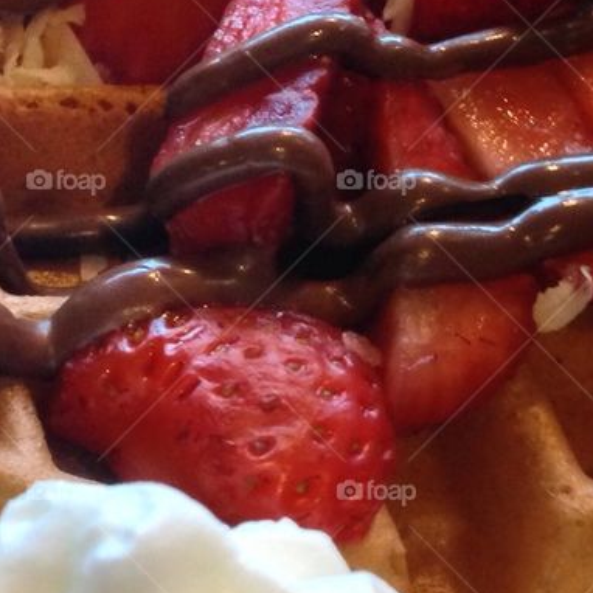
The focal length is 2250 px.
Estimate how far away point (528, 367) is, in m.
0.234
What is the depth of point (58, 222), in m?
0.234
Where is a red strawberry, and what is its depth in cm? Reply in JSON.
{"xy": [236, 413], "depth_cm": 21.0}
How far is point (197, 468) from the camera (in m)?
0.210
